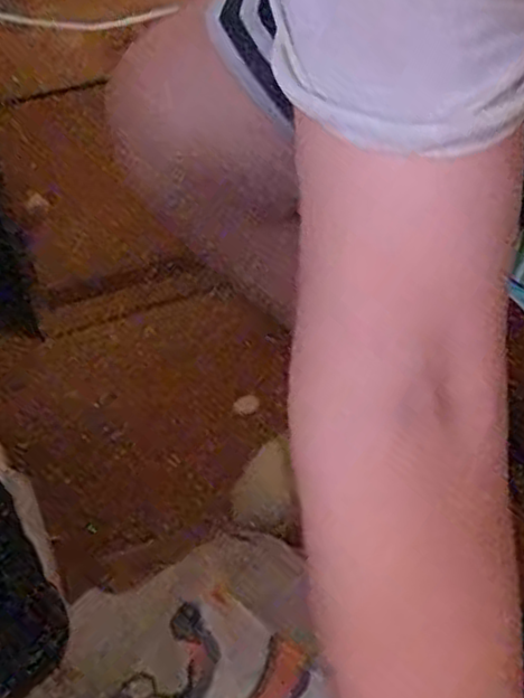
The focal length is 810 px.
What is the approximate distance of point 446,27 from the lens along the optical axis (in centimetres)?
23.1

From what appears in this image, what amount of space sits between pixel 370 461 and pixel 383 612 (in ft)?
0.185

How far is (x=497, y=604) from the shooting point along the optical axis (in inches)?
11.91

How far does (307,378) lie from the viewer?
0.287 m

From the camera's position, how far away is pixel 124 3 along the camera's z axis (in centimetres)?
73.3

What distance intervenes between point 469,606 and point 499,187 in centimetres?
15.2

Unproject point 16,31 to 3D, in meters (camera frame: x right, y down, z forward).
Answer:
(-0.222, -0.287, 0.731)

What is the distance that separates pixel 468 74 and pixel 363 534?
0.159m

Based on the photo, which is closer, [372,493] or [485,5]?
[485,5]

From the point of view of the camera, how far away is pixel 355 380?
27.7 centimetres

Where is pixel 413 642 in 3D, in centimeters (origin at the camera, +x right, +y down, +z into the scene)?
(5.5, 10.5, 29.8)

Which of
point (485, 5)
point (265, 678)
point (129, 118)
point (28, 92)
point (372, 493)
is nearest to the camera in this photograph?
point (485, 5)

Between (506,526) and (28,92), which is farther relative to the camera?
(28,92)

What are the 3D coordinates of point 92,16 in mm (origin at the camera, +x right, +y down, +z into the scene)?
(-151, -296, 713)

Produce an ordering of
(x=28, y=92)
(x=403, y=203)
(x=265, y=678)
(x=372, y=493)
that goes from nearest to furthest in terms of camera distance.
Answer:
(x=403, y=203) → (x=372, y=493) → (x=265, y=678) → (x=28, y=92)

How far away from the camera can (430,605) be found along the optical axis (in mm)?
298

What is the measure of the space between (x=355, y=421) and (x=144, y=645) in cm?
38.4

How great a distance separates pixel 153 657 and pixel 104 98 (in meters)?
0.539

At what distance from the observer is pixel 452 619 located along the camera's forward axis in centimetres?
30.0

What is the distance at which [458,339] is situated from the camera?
27.1 centimetres

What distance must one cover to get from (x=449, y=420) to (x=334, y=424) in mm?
40

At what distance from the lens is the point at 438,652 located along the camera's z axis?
0.299 meters

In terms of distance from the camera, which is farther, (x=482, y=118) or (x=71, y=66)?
(x=71, y=66)
